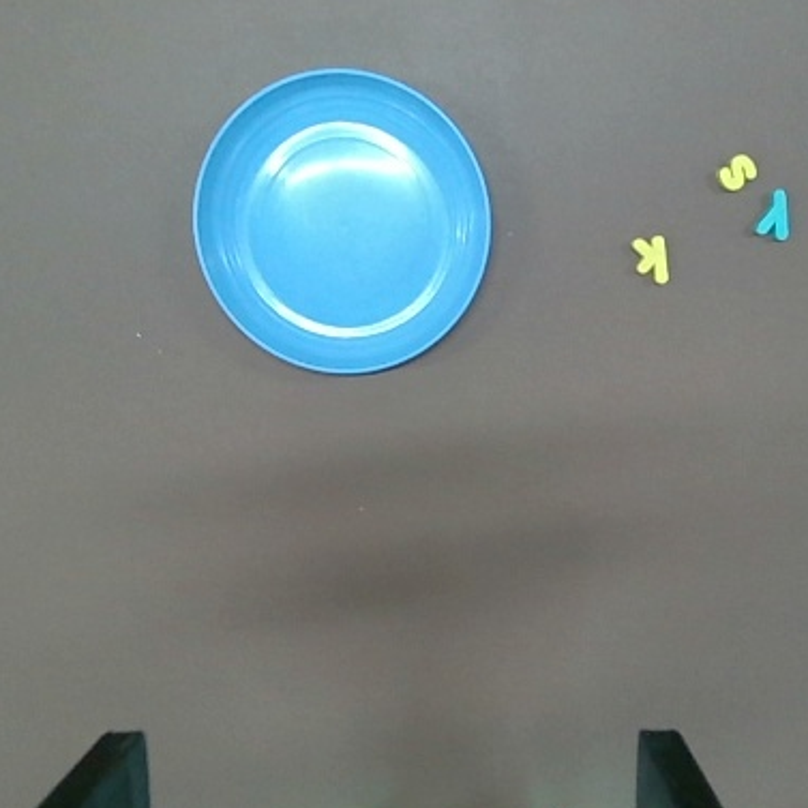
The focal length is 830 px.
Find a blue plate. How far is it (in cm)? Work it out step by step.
Position in the image: (339, 196)
Edge pixels: (341, 69), (341, 371)
Span in the image = 371 - 69 = 302 px
Real span ≈ 19.7 cm
Distance from the camera = focal length * real span / span in the image = 830 * 19.7 / 302 = 54.1 cm
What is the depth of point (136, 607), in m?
0.63
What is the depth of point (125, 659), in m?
0.64
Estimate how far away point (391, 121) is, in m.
0.55
